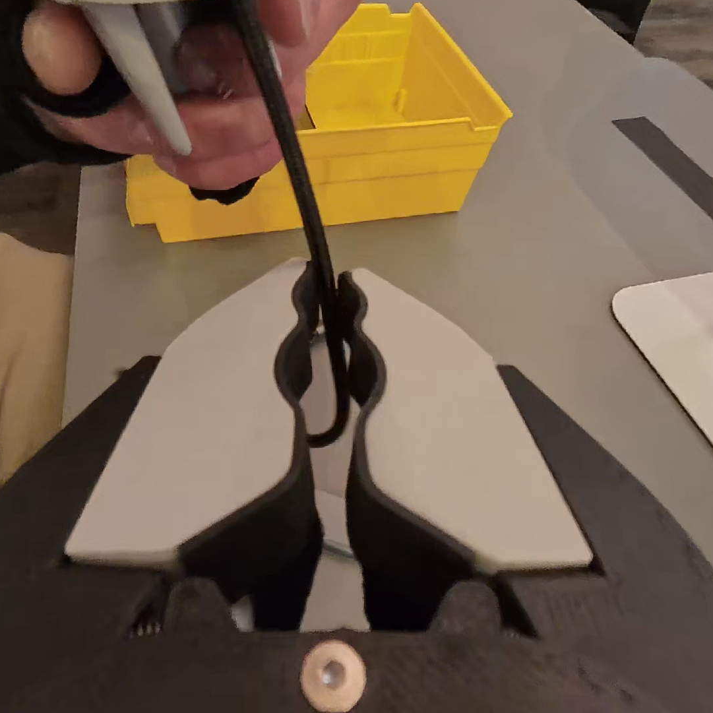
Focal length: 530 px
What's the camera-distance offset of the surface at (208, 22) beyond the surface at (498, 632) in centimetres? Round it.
Just about 7cm.

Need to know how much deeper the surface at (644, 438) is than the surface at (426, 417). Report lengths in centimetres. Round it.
Close to 29cm.

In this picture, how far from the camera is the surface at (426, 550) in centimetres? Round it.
7cm or so.

